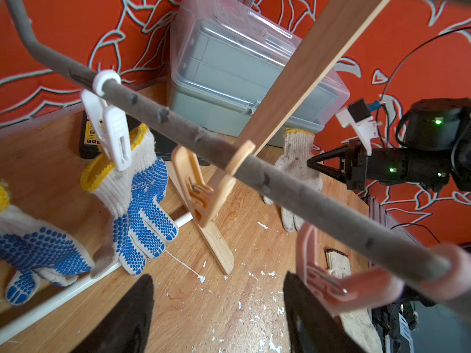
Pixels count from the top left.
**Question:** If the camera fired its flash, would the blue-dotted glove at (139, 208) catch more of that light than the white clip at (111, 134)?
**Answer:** no

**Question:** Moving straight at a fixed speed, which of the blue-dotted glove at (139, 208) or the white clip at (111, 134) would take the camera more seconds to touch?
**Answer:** the blue-dotted glove

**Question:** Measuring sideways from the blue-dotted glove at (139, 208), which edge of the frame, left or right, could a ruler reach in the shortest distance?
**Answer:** left

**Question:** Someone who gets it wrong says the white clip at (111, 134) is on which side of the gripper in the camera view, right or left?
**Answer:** right

